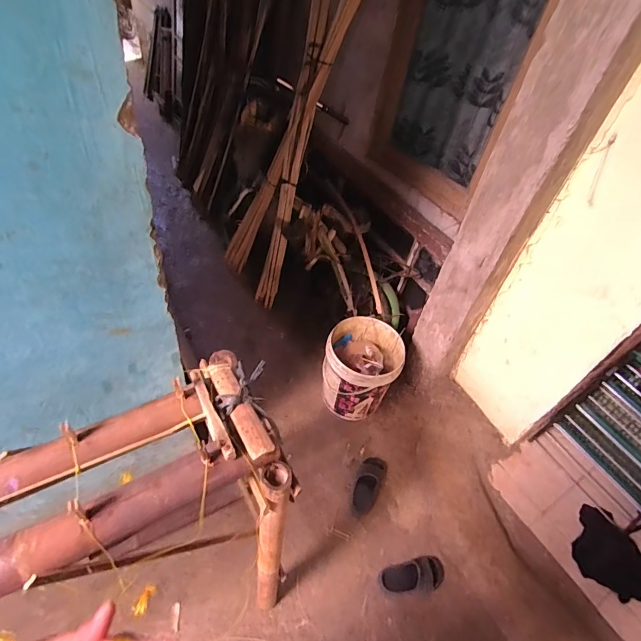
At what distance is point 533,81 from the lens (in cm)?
103.6

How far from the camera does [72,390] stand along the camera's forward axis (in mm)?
929

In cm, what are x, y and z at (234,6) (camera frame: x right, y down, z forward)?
(-49.3, -179.4, 228.1)

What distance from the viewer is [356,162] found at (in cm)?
200.6

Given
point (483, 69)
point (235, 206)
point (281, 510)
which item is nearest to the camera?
point (281, 510)

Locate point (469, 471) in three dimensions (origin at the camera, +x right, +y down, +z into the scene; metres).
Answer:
(0.619, 0.625, 1.656)

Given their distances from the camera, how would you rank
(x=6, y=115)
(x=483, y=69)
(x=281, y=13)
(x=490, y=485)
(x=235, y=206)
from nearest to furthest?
(x=6, y=115) < (x=483, y=69) < (x=490, y=485) < (x=281, y=13) < (x=235, y=206)

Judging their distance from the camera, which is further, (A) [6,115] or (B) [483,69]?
(B) [483,69]

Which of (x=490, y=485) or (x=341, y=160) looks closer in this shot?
(x=490, y=485)

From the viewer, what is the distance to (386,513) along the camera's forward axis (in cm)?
153.8

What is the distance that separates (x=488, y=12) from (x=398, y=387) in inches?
60.78

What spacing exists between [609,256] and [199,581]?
63.61 inches

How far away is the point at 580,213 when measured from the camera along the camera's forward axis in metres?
1.203

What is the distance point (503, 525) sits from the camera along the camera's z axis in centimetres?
152.6

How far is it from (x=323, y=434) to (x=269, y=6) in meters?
2.124

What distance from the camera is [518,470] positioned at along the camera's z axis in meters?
1.702

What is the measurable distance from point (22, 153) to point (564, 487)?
2.047m

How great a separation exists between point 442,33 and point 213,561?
211.8 centimetres

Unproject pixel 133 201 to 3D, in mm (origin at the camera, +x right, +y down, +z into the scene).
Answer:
(-322, -204, 686)

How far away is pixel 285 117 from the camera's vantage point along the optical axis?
6.758 feet

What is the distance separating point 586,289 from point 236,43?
7.363 feet

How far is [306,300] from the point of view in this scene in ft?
7.084

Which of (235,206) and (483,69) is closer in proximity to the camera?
(483,69)
